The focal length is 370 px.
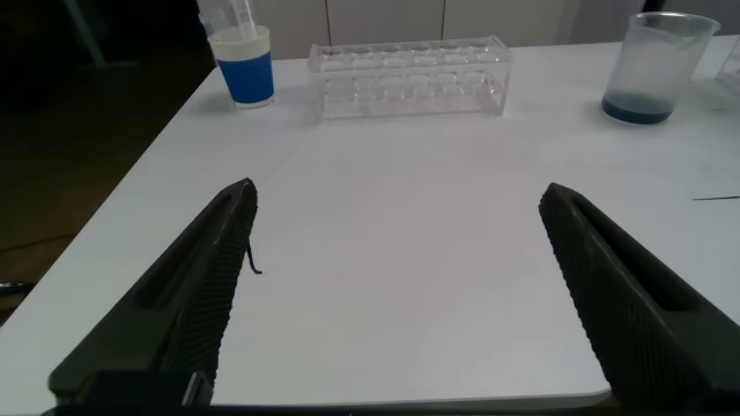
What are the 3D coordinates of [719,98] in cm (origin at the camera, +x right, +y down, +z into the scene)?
(45.4, -13.8, 47.2)

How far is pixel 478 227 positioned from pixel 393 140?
0.16 m

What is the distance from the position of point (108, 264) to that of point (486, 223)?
318 mm

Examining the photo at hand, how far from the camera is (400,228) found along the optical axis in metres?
0.32

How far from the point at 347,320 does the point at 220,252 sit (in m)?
0.18

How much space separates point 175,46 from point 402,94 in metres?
3.50

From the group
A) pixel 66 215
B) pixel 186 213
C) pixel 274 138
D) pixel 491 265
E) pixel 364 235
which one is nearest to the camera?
pixel 491 265

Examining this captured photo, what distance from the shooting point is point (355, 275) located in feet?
0.93

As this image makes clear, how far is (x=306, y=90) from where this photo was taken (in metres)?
0.55

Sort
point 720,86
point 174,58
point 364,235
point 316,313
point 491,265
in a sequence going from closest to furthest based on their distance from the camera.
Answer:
point 316,313 → point 491,265 → point 364,235 → point 720,86 → point 174,58

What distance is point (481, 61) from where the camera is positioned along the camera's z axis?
0.43 metres

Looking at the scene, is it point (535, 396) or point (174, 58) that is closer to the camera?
point (535, 396)

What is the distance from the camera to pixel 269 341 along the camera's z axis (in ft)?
0.80

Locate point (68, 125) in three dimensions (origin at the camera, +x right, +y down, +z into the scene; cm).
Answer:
(-177.7, -49.3, 223.2)

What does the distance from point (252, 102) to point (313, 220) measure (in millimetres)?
257

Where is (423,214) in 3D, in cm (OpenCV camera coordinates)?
(5.4, 0.7, 33.2)

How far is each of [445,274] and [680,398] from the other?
0.22 meters

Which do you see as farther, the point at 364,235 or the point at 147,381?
the point at 364,235

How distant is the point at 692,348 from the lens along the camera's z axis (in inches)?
2.58

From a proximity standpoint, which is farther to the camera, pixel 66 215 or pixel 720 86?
pixel 66 215

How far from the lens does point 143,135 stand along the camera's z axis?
2086 mm

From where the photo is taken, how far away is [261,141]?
1.463 feet

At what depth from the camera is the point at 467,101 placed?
0.47m
